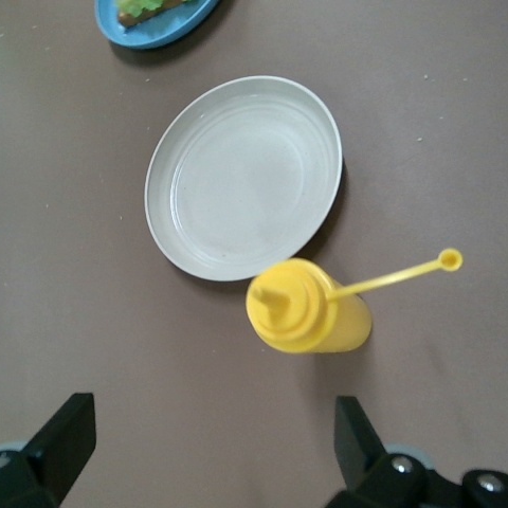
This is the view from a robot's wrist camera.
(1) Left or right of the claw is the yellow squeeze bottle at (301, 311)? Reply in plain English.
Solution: Aligning the TCP with the yellow squeeze bottle at (301, 311) requires a shift to the right.
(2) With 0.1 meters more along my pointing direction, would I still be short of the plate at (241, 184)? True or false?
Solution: True
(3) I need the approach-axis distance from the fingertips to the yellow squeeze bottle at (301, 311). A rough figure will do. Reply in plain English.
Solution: Along the gripper's pointing direction, the yellow squeeze bottle at (301, 311) lies ahead of the fingertips by 1 inch.
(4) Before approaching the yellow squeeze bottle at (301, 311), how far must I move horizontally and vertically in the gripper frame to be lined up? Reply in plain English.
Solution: In the gripper's own frame, pointing the fingers straight at the yellow squeeze bottle at (301, 311) calls for a shift of 0.036 meters to the right and 0.031 meters up.
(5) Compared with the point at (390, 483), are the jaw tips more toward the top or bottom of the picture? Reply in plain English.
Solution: The jaw tips are nearer the top of the picture than the point at (390, 483).
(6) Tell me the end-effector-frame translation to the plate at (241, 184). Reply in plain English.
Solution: Measured from the fingertips in the tool frame, the plate at (241, 184) lies 0.009 meters to the right, 0.100 meters up and 0.241 meters forward.
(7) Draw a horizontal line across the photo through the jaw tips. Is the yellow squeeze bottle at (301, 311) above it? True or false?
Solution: True.
